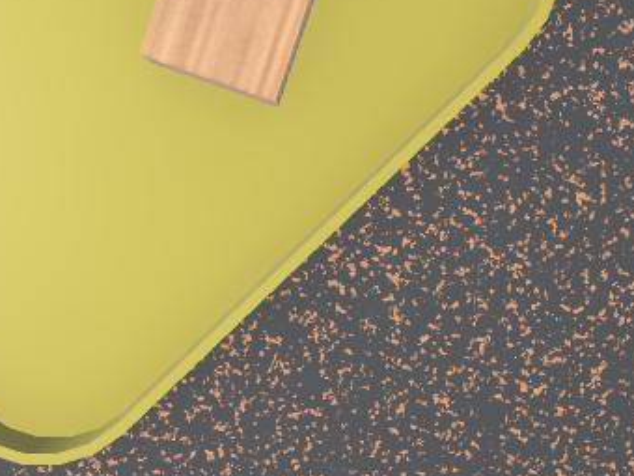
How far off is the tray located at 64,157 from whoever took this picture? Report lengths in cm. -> From the look of it, the tray located at 64,157 is 18.4 centimeters from the camera.
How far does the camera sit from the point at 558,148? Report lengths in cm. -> Relative to the camera, the point at 558,148 sits at a depth of 19.1 centimeters.
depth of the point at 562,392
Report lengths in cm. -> The distance from the camera to the point at 562,392 is 19.8 centimeters.
